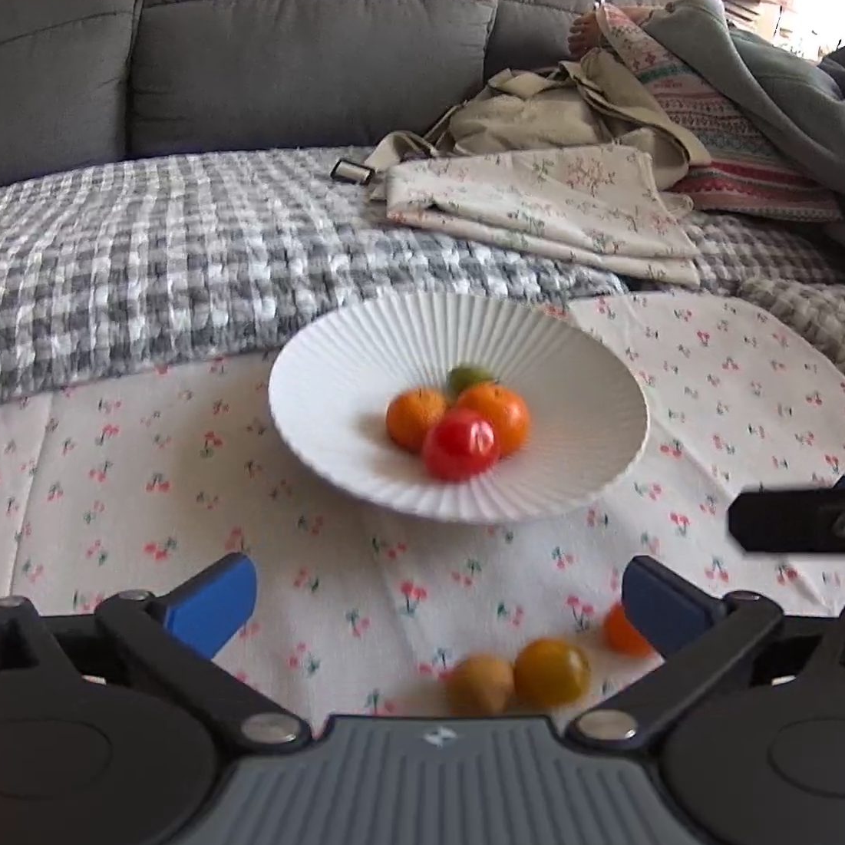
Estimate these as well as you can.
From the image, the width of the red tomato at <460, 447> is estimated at 0.037 metres.
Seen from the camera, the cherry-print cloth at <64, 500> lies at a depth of 0.271 metres.
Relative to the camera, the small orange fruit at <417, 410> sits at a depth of 0.307 metres.
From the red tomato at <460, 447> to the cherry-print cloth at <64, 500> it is 0.225 metres.
